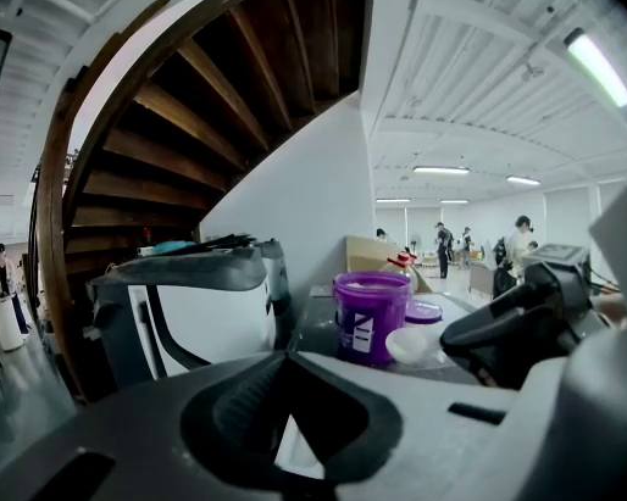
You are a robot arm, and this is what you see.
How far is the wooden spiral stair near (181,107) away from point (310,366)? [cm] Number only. 124.5
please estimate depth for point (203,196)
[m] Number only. 1.552
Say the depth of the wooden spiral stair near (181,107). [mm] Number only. 697
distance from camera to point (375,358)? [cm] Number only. 33.8
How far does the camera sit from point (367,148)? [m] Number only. 1.619
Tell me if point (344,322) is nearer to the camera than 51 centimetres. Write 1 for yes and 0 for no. 1
